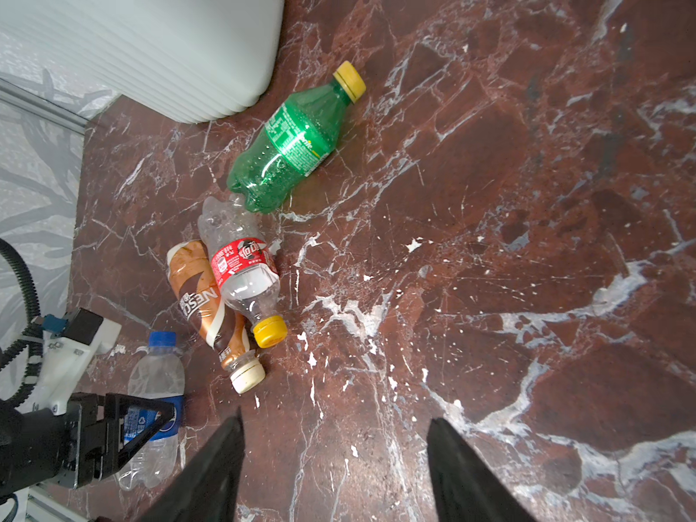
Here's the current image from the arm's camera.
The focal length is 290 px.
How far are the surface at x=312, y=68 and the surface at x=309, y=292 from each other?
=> 24.3 centimetres.
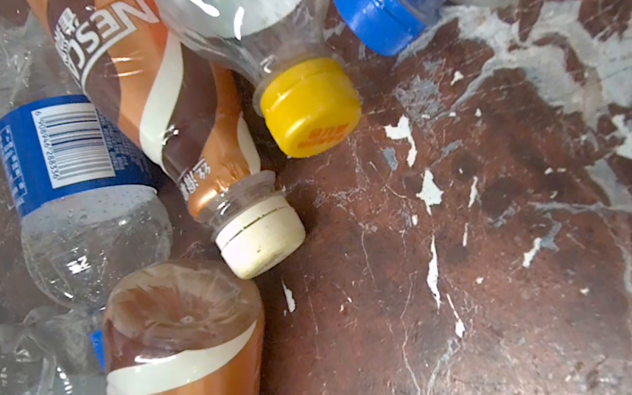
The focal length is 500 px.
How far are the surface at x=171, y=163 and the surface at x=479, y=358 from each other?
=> 13.2 centimetres.
